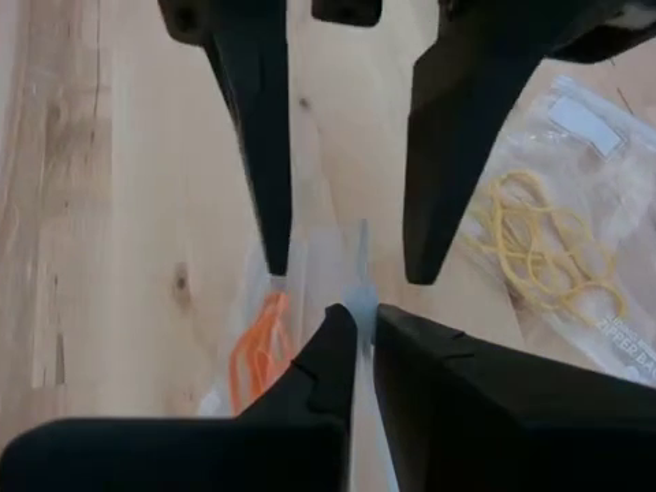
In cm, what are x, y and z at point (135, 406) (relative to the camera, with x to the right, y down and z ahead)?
(-10.0, 8.4, 22.5)

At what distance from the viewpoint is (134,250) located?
10.08 inches

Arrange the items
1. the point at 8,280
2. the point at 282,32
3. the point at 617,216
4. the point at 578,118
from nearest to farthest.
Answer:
1. the point at 282,32
2. the point at 8,280
3. the point at 617,216
4. the point at 578,118

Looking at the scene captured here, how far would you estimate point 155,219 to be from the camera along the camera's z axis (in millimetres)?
264

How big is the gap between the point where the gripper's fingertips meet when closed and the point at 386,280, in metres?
0.14

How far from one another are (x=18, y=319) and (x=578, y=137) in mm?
356

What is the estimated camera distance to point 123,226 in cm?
26.2

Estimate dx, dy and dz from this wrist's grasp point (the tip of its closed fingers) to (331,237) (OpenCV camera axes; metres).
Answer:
(-0.005, -0.024, 0.152)

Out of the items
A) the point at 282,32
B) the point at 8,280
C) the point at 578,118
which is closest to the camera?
the point at 282,32

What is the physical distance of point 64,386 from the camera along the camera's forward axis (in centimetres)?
22.8

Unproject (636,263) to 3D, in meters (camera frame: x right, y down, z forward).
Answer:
(0.177, 0.010, 0.259)

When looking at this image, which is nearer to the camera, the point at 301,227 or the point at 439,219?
the point at 439,219

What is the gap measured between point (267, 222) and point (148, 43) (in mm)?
276

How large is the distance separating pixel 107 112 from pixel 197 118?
62mm

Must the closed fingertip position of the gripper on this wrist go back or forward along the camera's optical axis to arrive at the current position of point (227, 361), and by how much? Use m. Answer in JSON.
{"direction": "forward", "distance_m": 0.125}

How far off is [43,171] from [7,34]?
12.7cm

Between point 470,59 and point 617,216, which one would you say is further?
point 617,216

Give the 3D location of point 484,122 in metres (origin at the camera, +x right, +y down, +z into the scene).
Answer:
(0.037, -0.030, 0.108)

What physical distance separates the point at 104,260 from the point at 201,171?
0.258ft

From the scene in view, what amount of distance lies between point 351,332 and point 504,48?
0.243ft

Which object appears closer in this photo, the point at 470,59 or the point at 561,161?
the point at 470,59

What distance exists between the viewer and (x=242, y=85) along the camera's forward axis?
0.10m

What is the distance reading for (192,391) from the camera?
0.751ft

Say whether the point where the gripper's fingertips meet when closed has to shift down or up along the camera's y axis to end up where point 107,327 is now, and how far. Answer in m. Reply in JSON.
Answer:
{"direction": "down", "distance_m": 0.026}

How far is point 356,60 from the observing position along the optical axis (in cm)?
31.0

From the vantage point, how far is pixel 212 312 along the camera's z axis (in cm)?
24.4

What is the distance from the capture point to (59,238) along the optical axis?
0.846 feet
